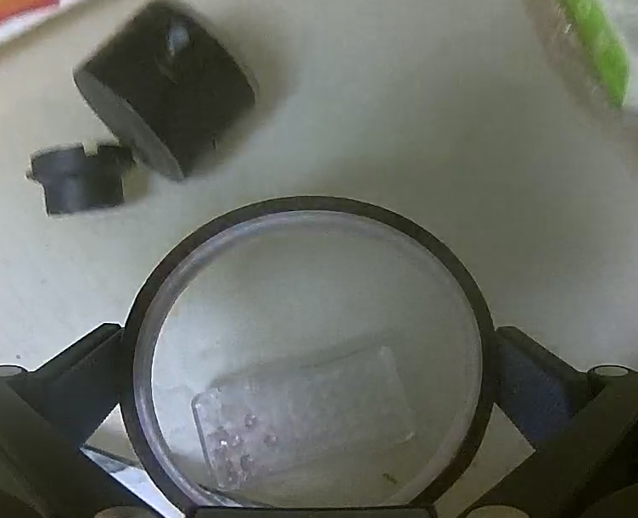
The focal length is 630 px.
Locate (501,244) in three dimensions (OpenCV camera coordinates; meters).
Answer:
(0.069, -0.005, 0.233)

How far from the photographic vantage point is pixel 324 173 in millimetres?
242

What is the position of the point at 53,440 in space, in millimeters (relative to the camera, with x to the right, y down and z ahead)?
(-37, 26, 80)

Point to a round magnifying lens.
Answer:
(307, 296)

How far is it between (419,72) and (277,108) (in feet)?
0.21

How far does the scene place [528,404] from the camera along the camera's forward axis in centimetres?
12.1

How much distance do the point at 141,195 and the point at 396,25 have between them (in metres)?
0.14

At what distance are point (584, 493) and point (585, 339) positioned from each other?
16.3 centimetres

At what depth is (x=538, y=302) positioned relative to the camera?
22.4cm

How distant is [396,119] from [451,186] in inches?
1.43

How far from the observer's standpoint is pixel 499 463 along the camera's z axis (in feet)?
0.66

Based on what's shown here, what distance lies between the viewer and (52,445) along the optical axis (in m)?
0.08

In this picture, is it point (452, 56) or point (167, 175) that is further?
point (452, 56)

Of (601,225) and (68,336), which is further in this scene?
(601,225)

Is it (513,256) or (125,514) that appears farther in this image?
(513,256)

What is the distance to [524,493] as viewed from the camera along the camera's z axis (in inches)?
2.73

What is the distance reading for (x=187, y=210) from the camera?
0.769 feet

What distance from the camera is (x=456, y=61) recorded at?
26.3cm
